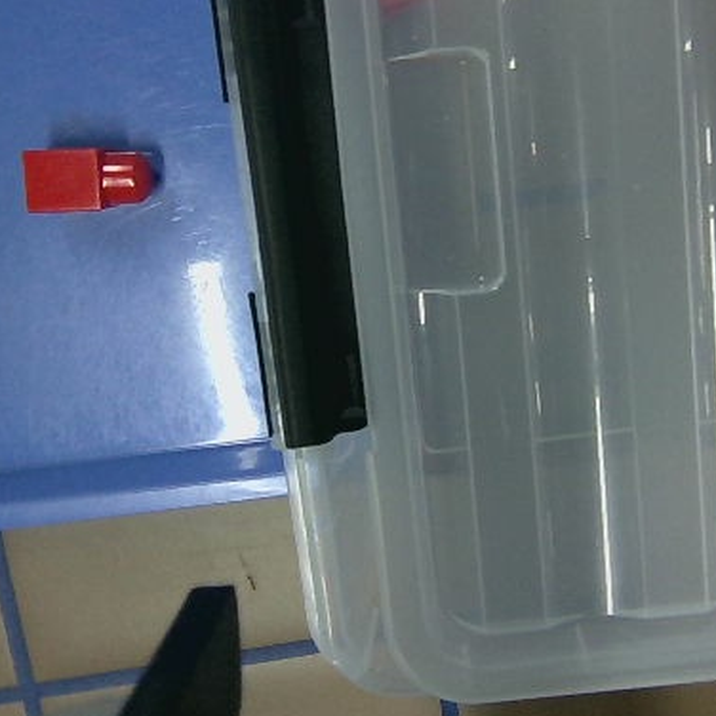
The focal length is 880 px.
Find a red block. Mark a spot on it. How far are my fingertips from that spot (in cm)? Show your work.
Where the fingertips would meet: at (512, 592), depth ~ 16.0 cm
Red block: at (65, 178), depth ~ 43.7 cm
Ahead = object depth - fingertip depth = 43.7 - 16.0 = 27.7 cm
Right of the fingertips ~ -20.2 cm
Down from the fingertips ~ -10.5 cm
Total distance = sqrt(ahead**2 + right**2 + down**2) = sqrt(27.7**2 + (-20.2)**2 + (-10.5)**2) = 35.9 cm
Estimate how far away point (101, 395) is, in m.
0.48
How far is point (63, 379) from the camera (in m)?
0.48
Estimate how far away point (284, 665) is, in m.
0.51
